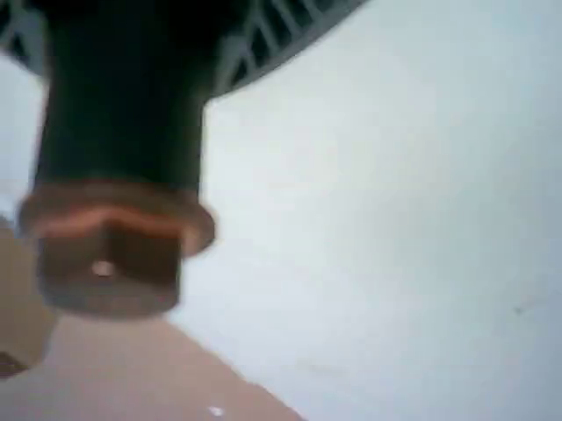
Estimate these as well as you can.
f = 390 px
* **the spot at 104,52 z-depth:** 0.06 m
